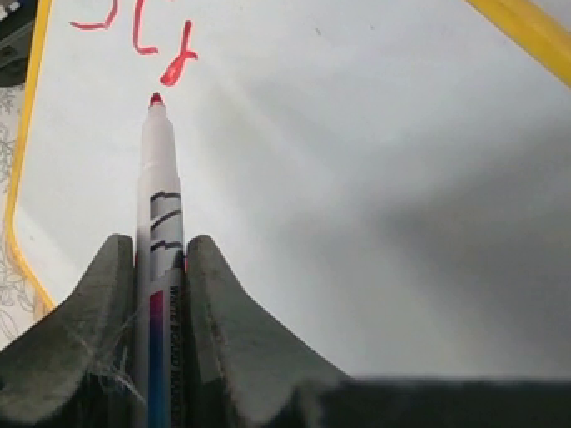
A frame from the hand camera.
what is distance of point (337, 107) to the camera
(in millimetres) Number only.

180

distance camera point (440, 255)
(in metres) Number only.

0.178

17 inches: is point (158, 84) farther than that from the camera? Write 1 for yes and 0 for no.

0

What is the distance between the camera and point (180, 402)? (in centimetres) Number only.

11.3

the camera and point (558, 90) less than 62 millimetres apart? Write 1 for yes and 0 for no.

0

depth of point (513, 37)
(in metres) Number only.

0.143

